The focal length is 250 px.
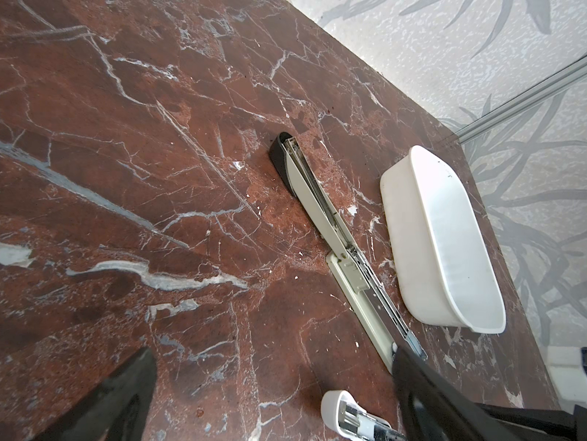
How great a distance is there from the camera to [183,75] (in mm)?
251

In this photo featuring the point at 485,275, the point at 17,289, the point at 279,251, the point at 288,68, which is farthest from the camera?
the point at 485,275

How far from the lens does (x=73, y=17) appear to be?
7.82 inches

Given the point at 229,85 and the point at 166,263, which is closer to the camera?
the point at 166,263

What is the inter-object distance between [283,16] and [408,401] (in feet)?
1.658

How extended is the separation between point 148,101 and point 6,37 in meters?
0.097

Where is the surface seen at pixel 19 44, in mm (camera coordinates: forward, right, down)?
(167, -205, -123)

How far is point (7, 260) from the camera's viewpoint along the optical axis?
0.130 metres

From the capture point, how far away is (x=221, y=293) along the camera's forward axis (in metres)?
0.201

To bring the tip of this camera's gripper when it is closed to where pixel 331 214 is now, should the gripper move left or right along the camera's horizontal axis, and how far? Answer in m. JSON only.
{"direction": "right", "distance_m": 0.049}

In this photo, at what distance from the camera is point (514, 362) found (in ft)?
1.638

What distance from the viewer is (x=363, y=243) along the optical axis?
339 mm

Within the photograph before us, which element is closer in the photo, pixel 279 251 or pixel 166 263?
pixel 166 263

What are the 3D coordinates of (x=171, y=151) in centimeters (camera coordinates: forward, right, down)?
(21.4, -11.1, -5.8)

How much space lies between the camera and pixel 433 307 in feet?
1.012

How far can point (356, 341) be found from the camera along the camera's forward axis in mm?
274

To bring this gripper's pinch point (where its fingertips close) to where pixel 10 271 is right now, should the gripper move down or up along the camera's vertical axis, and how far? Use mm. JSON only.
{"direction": "up", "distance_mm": 23}

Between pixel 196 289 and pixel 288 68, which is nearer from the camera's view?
pixel 196 289

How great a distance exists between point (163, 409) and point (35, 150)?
18.3 cm

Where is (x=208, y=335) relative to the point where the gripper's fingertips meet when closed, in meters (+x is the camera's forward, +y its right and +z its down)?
(0.091, -0.056, 0.031)

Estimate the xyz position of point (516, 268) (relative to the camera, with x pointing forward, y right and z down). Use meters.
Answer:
(0.710, 0.588, 0.120)

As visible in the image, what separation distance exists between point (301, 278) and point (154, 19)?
300 mm

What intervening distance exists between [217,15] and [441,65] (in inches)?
22.73

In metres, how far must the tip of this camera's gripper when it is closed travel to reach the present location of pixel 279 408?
0.139

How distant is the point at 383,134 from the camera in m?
0.493

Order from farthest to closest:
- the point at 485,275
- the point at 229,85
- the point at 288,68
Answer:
the point at 485,275 → the point at 288,68 → the point at 229,85

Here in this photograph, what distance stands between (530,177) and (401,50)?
1.583ft
